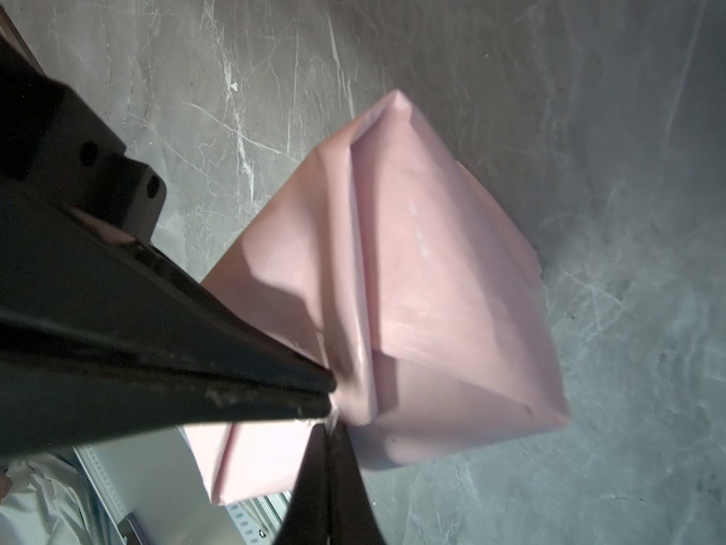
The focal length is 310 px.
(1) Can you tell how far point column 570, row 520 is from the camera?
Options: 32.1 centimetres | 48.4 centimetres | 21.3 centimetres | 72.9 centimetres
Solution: 21.3 centimetres
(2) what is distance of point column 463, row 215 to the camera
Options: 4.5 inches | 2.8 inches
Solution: 2.8 inches
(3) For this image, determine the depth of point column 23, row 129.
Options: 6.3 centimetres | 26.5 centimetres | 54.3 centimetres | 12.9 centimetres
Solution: 6.3 centimetres
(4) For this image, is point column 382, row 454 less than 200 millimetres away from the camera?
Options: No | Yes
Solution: Yes
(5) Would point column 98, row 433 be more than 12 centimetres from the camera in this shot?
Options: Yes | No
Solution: No
